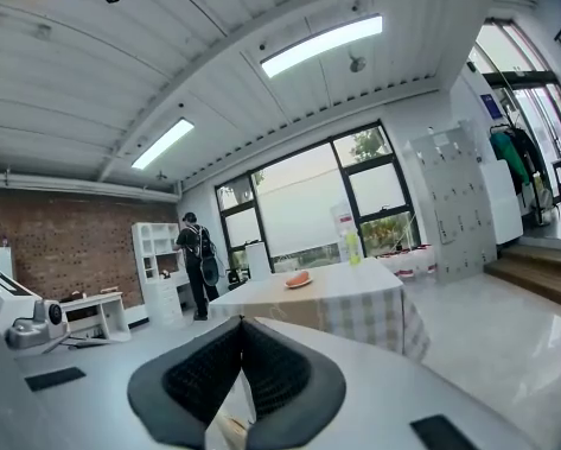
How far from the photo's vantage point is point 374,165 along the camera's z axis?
9.447 ft

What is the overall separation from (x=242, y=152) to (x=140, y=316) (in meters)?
3.615

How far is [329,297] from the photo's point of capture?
0.588 meters

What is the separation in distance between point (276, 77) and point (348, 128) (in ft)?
5.319

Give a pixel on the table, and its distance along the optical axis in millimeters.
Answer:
(339, 287), 652 millimeters

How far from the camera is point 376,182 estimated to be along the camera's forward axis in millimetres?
2886

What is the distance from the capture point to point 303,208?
3270mm

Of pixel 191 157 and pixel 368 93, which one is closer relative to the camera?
pixel 368 93

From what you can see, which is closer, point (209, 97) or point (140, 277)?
point (209, 97)

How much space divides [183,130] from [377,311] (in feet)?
7.780

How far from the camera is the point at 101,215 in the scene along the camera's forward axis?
2.237 m

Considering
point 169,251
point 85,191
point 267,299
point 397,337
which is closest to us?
point 397,337

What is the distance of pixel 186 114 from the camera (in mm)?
1949

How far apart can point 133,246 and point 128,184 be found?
1.329 meters

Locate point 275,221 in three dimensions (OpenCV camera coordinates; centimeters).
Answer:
(-8.7, -6.9, 344.1)

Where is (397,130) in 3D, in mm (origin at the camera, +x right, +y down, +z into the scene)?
(1923, -1497, 2540)

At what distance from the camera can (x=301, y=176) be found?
327.5cm

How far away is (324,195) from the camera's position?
3.147 m
